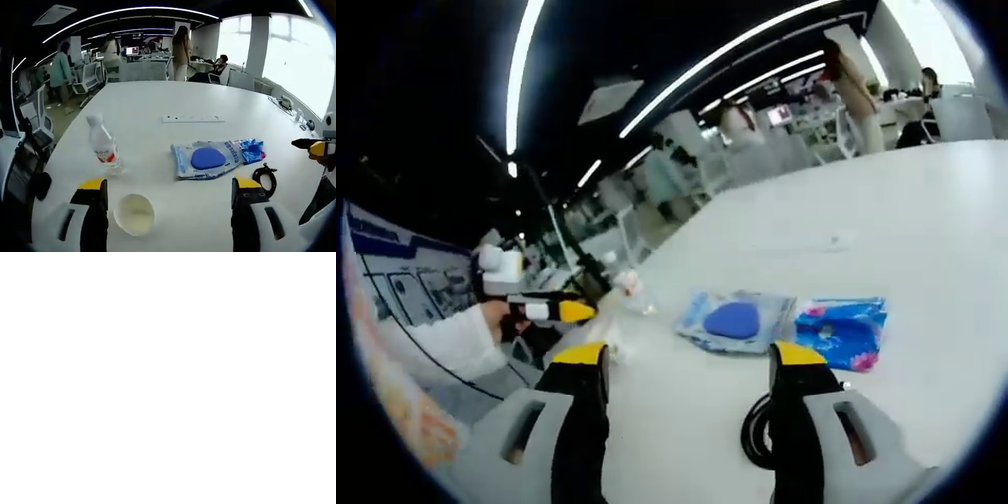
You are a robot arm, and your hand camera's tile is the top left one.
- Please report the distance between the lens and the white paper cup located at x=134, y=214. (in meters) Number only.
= 0.191
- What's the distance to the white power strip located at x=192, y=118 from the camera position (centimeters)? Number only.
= 50.5
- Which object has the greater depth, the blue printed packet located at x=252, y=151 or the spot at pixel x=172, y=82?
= spot at pixel x=172, y=82
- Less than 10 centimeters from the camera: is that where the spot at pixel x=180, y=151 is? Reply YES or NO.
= NO
